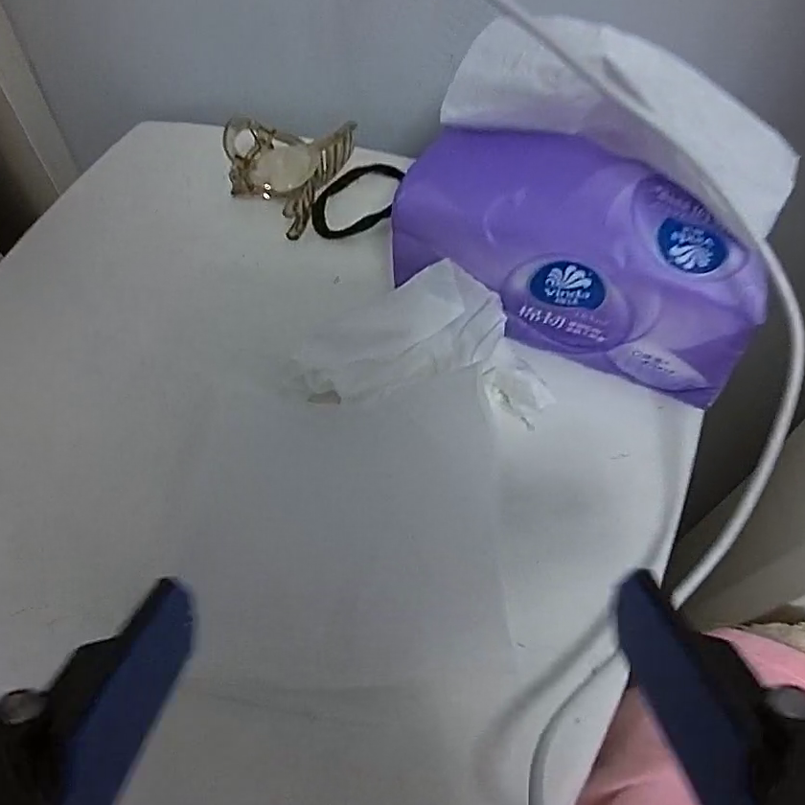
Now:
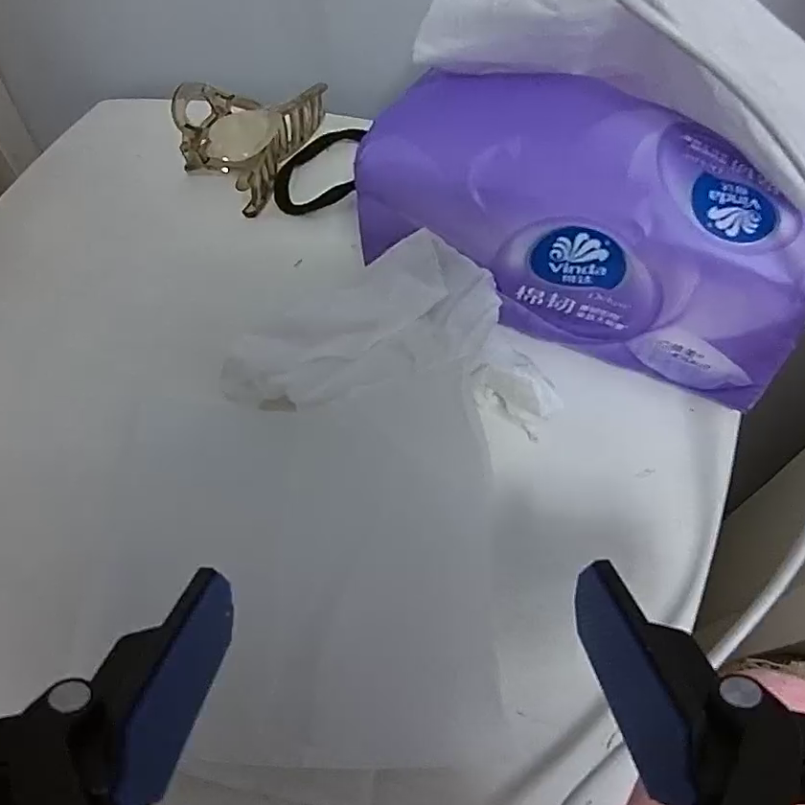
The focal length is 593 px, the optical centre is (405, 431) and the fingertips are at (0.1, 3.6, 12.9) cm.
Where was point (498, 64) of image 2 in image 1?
[508, 125]
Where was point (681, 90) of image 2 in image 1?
[653, 151]
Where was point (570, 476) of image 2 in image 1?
[560, 458]
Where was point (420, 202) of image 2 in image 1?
[444, 238]
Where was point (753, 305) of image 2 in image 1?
[706, 322]
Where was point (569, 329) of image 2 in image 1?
[561, 340]
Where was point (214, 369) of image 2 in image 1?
[267, 367]
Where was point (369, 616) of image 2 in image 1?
[400, 568]
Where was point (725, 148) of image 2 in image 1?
[688, 197]
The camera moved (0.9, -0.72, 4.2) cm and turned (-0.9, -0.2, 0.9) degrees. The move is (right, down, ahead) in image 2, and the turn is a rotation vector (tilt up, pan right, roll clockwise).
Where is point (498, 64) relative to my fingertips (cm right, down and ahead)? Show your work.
In image 1: (508, 125)
Lens distortion: too large to triangulate
Estimated depth ≈ 14.1 cm
Right of the camera ≈ 2.6 cm
Down from the camera ≈ -10.3 cm
Offset = (right, down, depth) - fingertips = (2.6, -10.3, 14.1) - (0.1, 3.6, 12.9) = (2.5, -13.9, 1.2) cm
Between the fingers? no
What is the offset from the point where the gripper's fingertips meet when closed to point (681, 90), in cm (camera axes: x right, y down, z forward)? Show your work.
In image 1: (653, 151)
Lens distortion: too large to triangulate
Estimated depth ≈ 11.9 cm
Right of the camera ≈ 7.0 cm
Down from the camera ≈ -8.6 cm
Offset = (right, down, depth) - fingertips = (7.0, -8.6, 11.9) - (0.1, 3.6, 12.9) = (6.9, -12.2, -1.0) cm
Between the fingers? no
